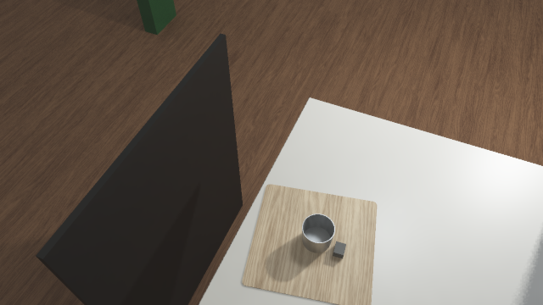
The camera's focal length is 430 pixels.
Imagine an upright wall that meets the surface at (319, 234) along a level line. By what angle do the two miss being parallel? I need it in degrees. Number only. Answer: 90
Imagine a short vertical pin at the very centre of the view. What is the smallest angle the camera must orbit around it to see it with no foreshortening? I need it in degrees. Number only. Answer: 51
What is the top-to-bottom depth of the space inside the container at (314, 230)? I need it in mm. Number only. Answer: 58
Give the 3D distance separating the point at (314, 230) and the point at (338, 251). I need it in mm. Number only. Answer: 89
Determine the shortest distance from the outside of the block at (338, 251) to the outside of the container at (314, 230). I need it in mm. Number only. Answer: 11
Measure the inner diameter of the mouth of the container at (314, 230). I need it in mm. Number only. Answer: 79
